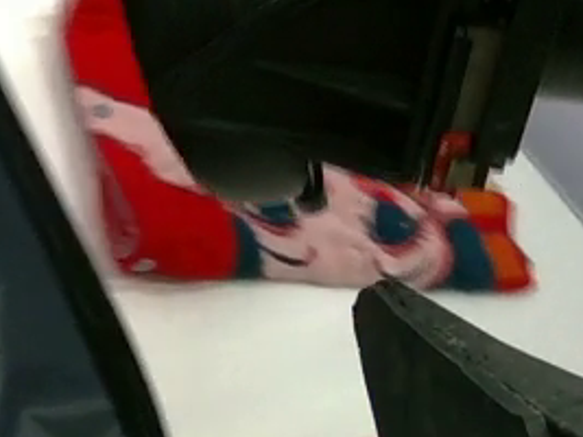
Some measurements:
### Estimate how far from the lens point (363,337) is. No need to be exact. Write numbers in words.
Fifteen centimetres.

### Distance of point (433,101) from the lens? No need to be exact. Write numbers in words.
Twenty-two centimetres.

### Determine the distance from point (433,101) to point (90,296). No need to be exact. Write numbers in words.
Twenty-two centimetres.

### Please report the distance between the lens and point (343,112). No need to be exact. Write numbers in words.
Twenty-four centimetres.

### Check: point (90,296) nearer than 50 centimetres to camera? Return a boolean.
True

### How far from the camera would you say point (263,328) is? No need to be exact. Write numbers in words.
Fifty-eight centimetres.

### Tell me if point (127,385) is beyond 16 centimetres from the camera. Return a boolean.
True

